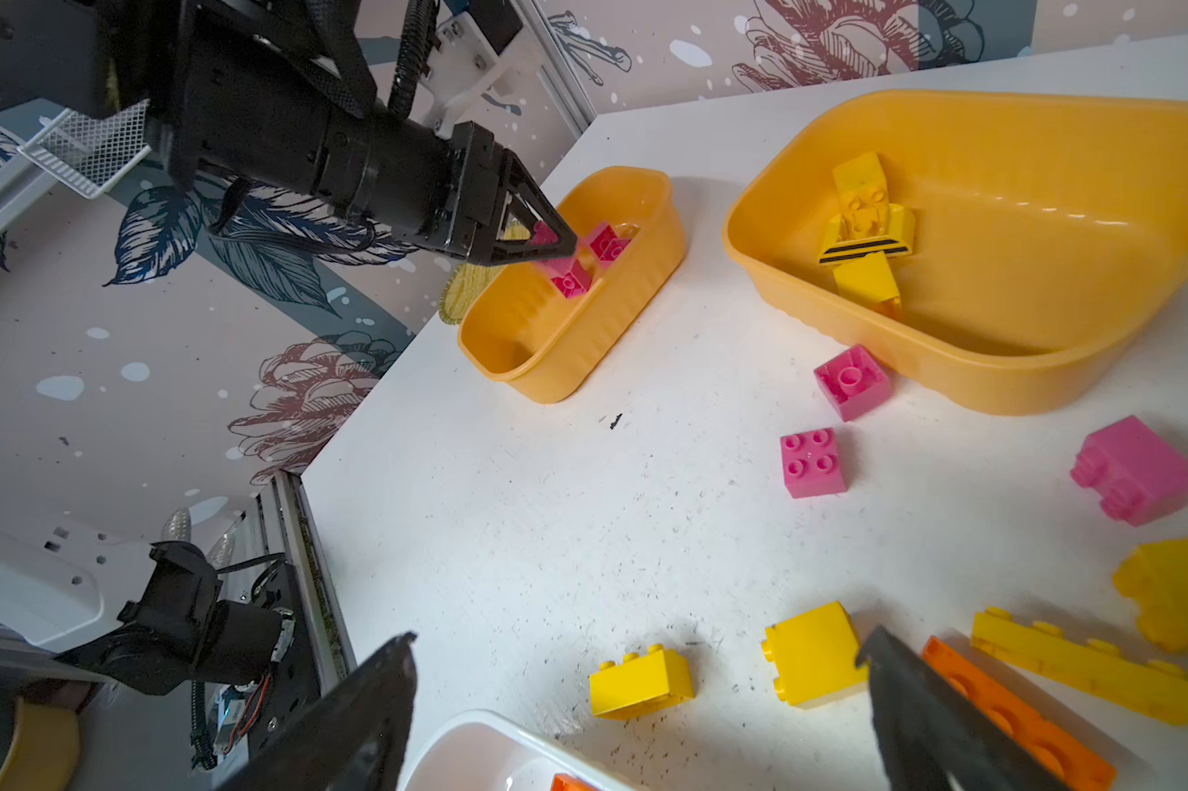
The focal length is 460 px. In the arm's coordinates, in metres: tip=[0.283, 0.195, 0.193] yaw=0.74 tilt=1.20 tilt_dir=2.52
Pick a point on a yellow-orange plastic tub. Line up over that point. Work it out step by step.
Yellow-orange plastic tub: pixel (1074, 200)
Where the gripper would land: (817, 731)
Gap right in the picture ~ 0.215 m
Gap up in the picture ~ 0.234 m
Picture right, in the arm's axes = (cos(yaw), sin(yaw)) = (cos(0.74), sin(0.74)) = (0.738, 0.674)
Picture up, in the arm's axes = (-sin(yaw), cos(yaw)) = (-0.674, 0.738)
Move = gap right * picture right + gap up * picture up = 0.215 * (0.738, 0.674) + 0.234 * (-0.674, 0.738) = (0.001, 0.318) m
Target = tip + move = (0.283, 0.195) + (0.001, 0.318) = (0.284, 0.513) m
Length of the move = sqrt(0.001**2 + 0.318**2) = 0.318 m
Already lined up (within 0.02 m)? 0.318 >= 0.02, so no
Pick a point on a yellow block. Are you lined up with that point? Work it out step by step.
Yellow block: pixel (1151, 690)
Where the gripper would land: (817, 731)
Gap right in the picture ~ 0.119 m
Gap up in the picture ~ 0.003 m
Picture right, in the arm's axes = (cos(yaw), sin(yaw)) = (cos(0.74), sin(0.74)) = (0.738, 0.674)
Picture up, in the arm's axes = (-sin(yaw), cos(yaw)) = (-0.674, 0.738)
Move = gap right * picture right + gap up * picture up = 0.119 * (0.738, 0.674) + 0.003 * (-0.674, 0.738) = (0.086, 0.082) m
Target = tip + move = (0.283, 0.195) + (0.086, 0.082) = (0.369, 0.277) m
Length of the move = sqrt(0.086**2 + 0.082**2) = 0.119 m
Lined up (within 0.02 m)? 0.119 >= 0.02, so no
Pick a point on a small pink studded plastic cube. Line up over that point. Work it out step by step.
Small pink studded plastic cube: pixel (1133, 468)
Where the gripper would land: (817, 731)
Gap right in the picture ~ 0.153 m
Gap up in the picture ~ 0.074 m
Picture right, in the arm's axes = (cos(yaw), sin(yaw)) = (cos(0.74), sin(0.74)) = (0.738, 0.674)
Picture up, in the arm's axes = (-sin(yaw), cos(yaw)) = (-0.674, 0.738)
Move = gap right * picture right + gap up * picture up = 0.153 * (0.738, 0.674) + 0.074 * (-0.674, 0.738) = (0.063, 0.158) m
Target = tip + move = (0.283, 0.195) + (0.063, 0.158) = (0.346, 0.353) m
Length of the move = sqrt(0.063**2 + 0.158**2) = 0.170 m
Already lined up (within 0.02 m)? 0.170 >= 0.02, so no
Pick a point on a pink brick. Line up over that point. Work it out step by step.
Pink brick: pixel (854, 380)
Where the gripper would land: (817, 731)
Gap right in the picture ~ 0.068 m
Gap up in the picture ~ 0.167 m
Picture right, in the arm's axes = (cos(yaw), sin(yaw)) = (cos(0.74), sin(0.74)) = (0.738, 0.674)
Picture up, in the arm's axes = (-sin(yaw), cos(yaw)) = (-0.674, 0.738)
Move = gap right * picture right + gap up * picture up = 0.068 * (0.738, 0.674) + 0.167 * (-0.674, 0.738) = (-0.062, 0.169) m
Target = tip + move = (0.283, 0.195) + (-0.062, 0.169) = (0.221, 0.364) m
Length of the move = sqrt((-0.062)**2 + 0.169**2) = 0.180 m
Already lined up (within 0.02 m)? 0.180 >= 0.02, so no
